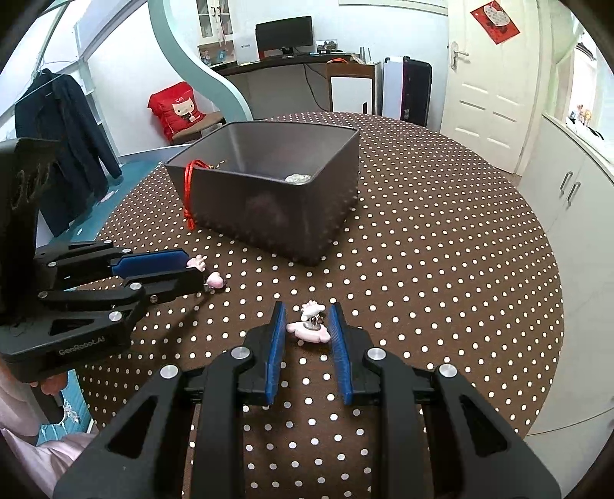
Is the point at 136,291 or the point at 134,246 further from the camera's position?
the point at 134,246

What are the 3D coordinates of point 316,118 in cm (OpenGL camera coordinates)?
(1.8, 24.2, -38.8)

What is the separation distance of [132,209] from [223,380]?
306mm

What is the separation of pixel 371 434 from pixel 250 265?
0.462ft

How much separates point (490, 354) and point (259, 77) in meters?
2.559

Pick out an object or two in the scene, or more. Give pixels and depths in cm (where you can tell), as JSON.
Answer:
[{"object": "suitcase", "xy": [406, 88], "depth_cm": 119.1}, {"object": "pink heart pendant", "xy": [214, 280], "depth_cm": 15.6}, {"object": "monitor", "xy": [284, 35]}]

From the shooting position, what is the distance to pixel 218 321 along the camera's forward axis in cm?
14.6

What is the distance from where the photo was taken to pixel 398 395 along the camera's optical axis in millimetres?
57

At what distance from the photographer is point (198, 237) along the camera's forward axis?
20.4cm

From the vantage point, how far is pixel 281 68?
1.726m

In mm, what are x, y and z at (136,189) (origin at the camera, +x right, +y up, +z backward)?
(-270, 96, -295)

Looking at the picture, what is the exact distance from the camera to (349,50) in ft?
4.517

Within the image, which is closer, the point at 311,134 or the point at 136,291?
the point at 136,291

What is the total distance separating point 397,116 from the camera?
137.7 cm

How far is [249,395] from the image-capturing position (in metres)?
0.064

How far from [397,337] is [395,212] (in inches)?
4.47

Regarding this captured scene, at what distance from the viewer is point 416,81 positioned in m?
1.130

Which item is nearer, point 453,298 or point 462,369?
point 462,369
